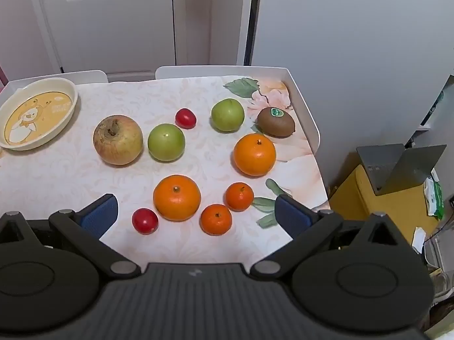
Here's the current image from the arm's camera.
**If you numbered the small red fruit at (184, 118) and the kiwi from left to right, which would get number 1: the kiwi or the small red fruit at (184, 118)?**
the small red fruit

**If this photo were mirrored horizontally, would the small red fruit at (184, 118) appear to the left or right of the kiwi?**
right

**If you kept only the pixel columns with index above width / 2, would the part of the cream bowl at (62, 85) still be visible?**
no

